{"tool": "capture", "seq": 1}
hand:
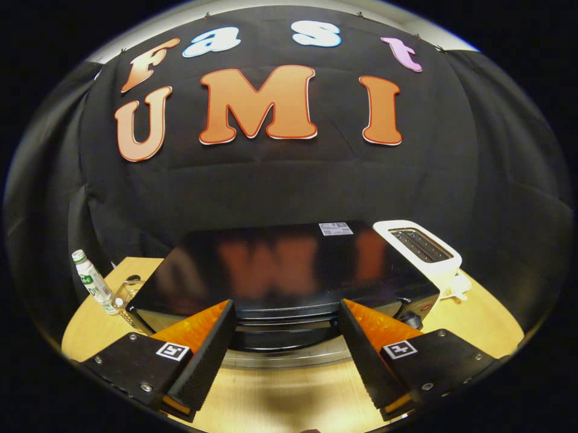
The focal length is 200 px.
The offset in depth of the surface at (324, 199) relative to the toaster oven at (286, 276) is 17 inches.
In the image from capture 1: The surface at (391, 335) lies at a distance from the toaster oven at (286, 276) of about 5 inches.
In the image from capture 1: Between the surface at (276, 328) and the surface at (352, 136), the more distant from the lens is the surface at (352, 136).
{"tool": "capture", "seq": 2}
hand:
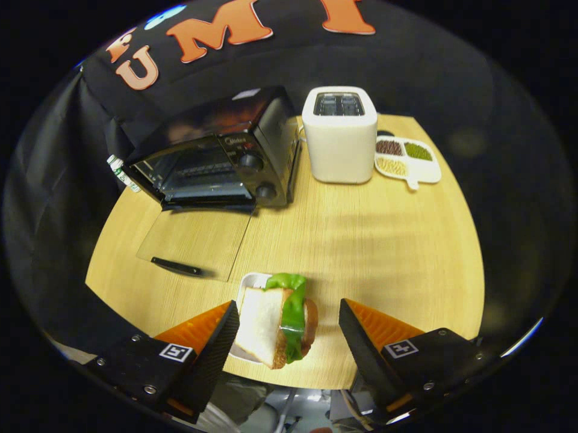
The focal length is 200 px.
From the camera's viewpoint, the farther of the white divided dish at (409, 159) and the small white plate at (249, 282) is the white divided dish.
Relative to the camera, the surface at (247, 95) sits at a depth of 13 inches.
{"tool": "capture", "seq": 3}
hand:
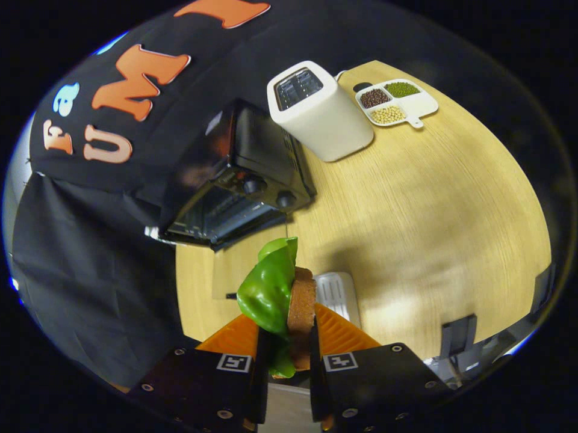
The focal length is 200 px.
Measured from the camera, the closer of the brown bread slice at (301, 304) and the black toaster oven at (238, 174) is the brown bread slice.
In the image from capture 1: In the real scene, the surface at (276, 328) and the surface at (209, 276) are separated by 4 inches, point to point.
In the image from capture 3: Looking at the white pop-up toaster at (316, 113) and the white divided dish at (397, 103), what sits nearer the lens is the white pop-up toaster.
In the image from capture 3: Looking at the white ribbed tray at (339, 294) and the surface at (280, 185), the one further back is the surface at (280, 185).
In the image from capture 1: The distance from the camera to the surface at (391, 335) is 3 inches.
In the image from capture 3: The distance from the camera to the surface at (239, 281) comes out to 17 inches.
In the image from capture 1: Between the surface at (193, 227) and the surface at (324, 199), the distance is 18 inches.
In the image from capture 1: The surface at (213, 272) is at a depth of 8 inches.
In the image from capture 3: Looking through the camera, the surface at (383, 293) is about 10 inches away.
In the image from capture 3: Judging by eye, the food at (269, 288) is 4 inches from the camera.
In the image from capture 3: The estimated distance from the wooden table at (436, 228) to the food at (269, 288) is 10 inches.
